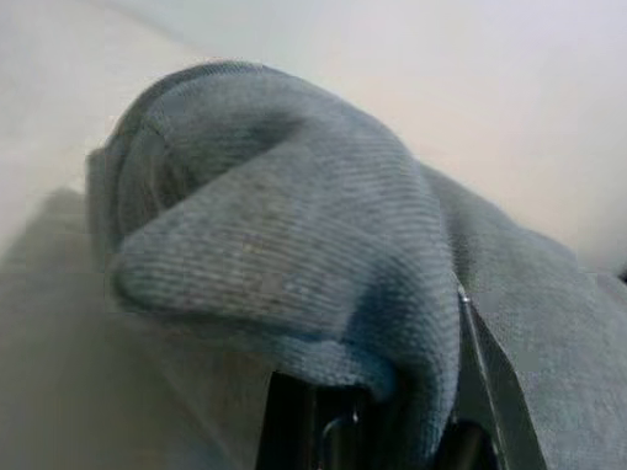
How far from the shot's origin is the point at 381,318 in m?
0.063

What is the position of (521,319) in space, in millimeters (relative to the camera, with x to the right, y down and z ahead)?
(46, 19, 109)

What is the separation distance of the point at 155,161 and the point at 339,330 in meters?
0.050

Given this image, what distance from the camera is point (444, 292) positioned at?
2.61 inches

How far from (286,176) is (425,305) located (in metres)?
0.024

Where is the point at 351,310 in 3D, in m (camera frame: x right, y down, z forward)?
(0.005, 0.009, 0.062)

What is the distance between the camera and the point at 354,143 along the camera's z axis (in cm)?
6.9

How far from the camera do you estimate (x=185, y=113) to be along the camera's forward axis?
95 millimetres

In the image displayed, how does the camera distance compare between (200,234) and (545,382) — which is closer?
(200,234)

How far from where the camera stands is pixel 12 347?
25.2 centimetres

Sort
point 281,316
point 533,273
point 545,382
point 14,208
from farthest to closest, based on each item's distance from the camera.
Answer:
point 14,208 > point 533,273 > point 545,382 > point 281,316

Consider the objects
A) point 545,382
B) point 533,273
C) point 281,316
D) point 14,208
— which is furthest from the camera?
point 14,208

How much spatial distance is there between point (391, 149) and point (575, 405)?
69 millimetres

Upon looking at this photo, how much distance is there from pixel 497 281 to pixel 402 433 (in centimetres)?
5.7

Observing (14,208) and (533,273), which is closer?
(533,273)

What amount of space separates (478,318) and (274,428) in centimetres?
3.7

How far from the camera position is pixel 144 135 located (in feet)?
0.334

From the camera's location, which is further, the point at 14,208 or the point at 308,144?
the point at 14,208

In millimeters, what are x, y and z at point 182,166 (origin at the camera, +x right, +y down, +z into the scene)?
(-21, -11, 82)

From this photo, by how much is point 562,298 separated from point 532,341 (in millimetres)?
24

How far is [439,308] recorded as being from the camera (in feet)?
0.212

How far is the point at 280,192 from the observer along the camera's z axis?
62 millimetres

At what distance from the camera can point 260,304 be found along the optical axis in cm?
5.7
